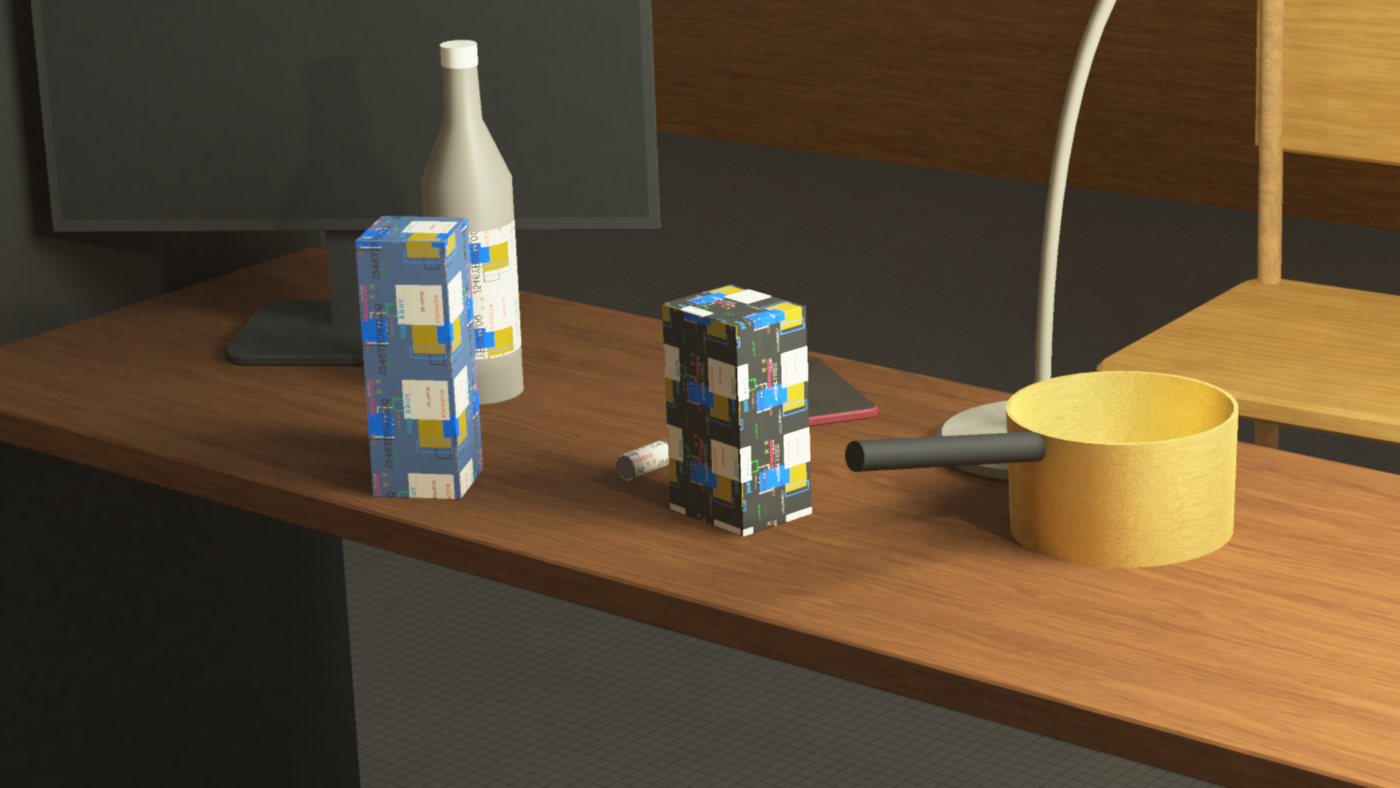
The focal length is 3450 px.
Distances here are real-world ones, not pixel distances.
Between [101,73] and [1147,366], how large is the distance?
1305mm

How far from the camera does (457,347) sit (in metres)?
2.66

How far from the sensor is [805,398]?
8.495ft

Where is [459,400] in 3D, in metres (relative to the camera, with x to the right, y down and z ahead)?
(-0.186, 0.005, 2.669)

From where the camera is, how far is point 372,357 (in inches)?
104.56

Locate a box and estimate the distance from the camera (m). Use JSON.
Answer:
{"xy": [737, 409], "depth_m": 2.548}

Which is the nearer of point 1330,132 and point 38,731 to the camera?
point 38,731

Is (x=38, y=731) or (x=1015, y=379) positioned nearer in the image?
(x=38, y=731)

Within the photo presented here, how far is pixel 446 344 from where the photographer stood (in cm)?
264.0

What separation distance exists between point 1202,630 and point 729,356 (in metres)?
0.41

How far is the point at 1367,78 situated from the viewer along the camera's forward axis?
395.9 cm

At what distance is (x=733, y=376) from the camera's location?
100.12 inches

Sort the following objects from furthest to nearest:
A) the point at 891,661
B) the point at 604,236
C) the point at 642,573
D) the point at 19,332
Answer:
the point at 604,236 > the point at 19,332 > the point at 642,573 > the point at 891,661

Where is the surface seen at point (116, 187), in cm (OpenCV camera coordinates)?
(-52.0, -18.4, 307.4)

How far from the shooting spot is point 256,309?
10.478ft

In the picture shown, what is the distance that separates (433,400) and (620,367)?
357 millimetres

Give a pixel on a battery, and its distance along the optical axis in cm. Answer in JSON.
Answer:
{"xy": [643, 460], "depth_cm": 270.5}

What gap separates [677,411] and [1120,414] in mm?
338

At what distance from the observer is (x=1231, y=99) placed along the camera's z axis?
608.1cm
